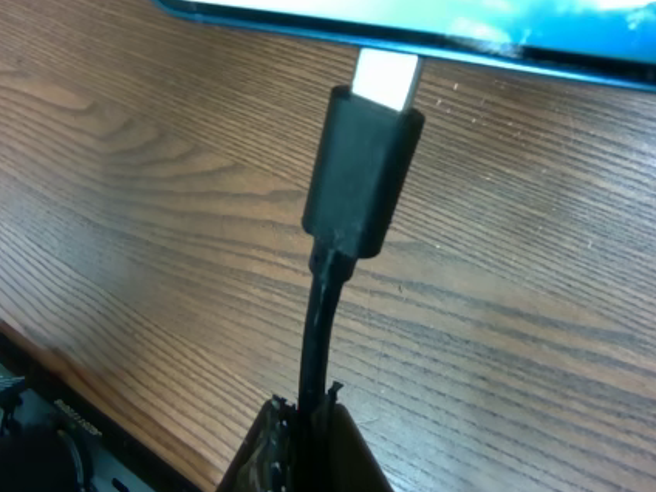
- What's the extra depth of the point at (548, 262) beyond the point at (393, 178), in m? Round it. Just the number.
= 0.16
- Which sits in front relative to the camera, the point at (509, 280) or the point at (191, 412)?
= point at (509, 280)
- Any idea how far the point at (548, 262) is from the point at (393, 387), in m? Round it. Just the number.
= 0.10
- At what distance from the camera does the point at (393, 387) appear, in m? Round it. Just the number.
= 0.27
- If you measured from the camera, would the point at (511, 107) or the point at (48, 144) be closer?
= point at (511, 107)
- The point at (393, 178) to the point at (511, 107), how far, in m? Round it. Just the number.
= 0.19
